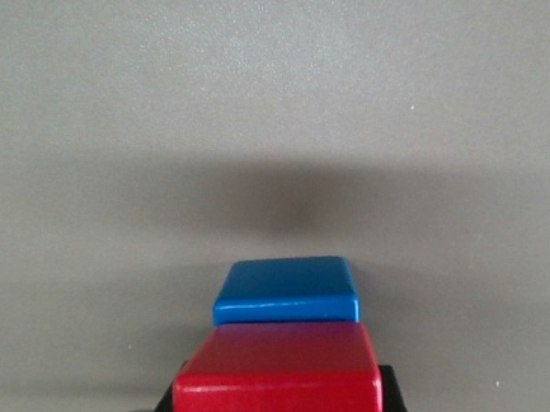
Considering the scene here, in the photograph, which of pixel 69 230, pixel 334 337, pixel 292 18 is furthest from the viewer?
pixel 69 230

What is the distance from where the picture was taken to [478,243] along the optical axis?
8.09 inches

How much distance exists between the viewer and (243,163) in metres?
0.205

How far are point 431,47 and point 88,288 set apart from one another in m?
0.175

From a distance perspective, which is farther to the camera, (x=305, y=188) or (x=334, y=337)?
(x=305, y=188)

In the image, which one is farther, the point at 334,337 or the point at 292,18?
the point at 292,18

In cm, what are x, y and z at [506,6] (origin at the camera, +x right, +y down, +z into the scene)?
(9.2, -8.0, 18.8)

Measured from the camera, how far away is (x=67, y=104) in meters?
0.204

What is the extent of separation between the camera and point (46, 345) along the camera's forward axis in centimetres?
22.3

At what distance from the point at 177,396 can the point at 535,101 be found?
17.5 cm

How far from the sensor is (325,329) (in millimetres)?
145

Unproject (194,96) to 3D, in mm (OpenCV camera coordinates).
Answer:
(-31, -44, 201)

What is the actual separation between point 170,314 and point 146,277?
0.019m

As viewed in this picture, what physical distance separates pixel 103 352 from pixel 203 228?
0.238 feet

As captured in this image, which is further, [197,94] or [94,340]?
[94,340]

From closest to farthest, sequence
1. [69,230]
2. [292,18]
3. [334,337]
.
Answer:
[334,337], [292,18], [69,230]

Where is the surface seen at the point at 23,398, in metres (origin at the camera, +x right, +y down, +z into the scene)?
(-0.111, 0.086, 0.229)

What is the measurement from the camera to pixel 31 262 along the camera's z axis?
0.217 m

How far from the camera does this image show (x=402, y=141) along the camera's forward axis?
0.199 m

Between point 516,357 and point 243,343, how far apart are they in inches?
5.73

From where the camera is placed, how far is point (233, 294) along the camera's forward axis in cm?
16.9

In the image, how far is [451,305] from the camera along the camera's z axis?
0.211 meters

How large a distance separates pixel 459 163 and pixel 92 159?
151 millimetres
